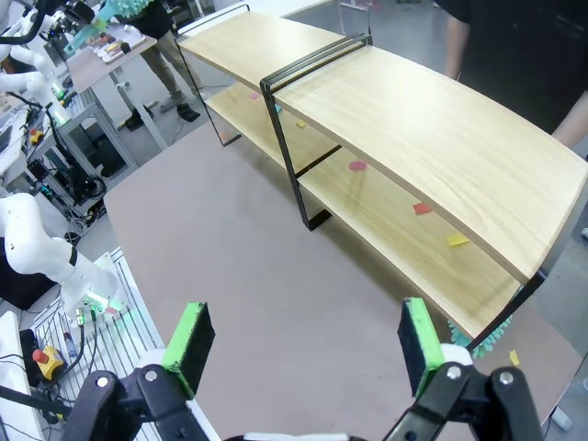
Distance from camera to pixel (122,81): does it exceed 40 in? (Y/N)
Y
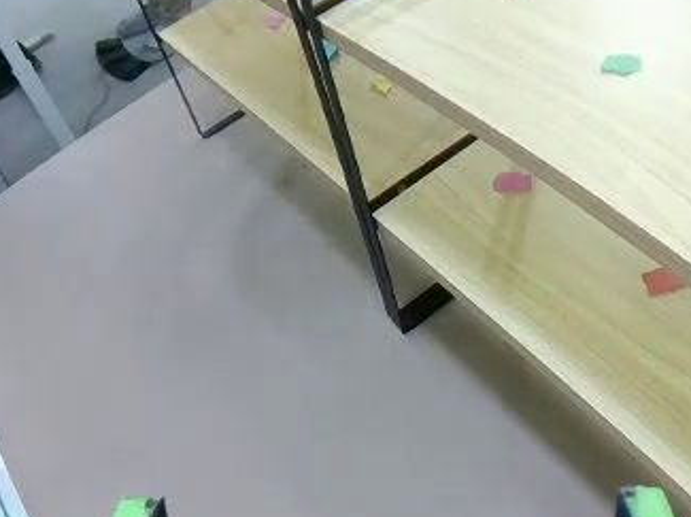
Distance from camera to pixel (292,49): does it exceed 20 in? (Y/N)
Y
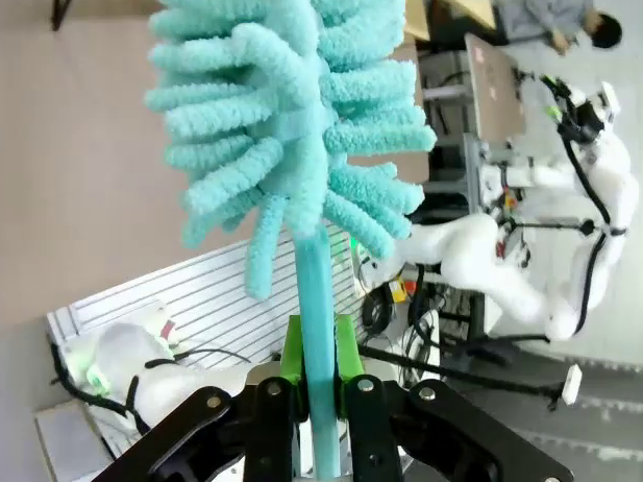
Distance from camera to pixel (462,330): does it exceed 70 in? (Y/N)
Y
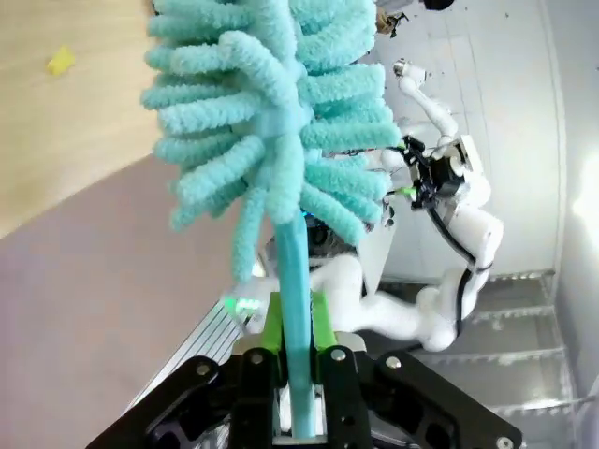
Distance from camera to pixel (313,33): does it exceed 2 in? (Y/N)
Y
